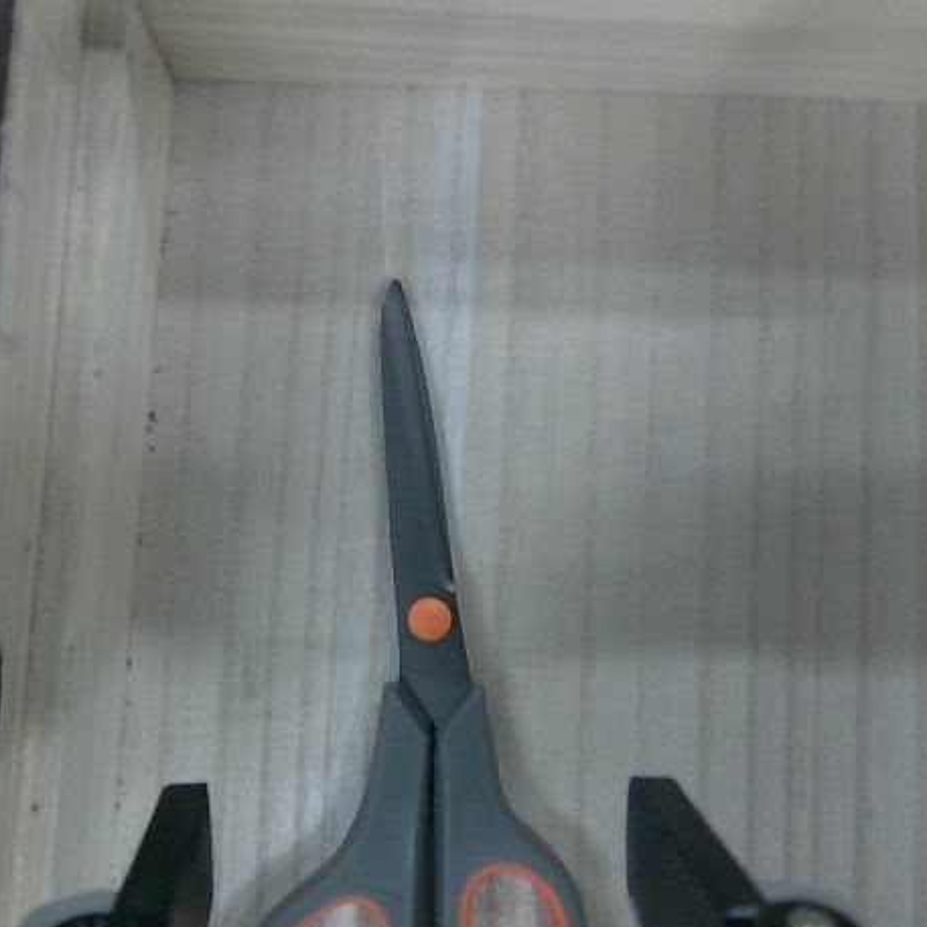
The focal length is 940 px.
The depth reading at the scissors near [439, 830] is 20.4 cm.
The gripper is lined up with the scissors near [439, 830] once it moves 0.9 cm right and 2.1 cm down.
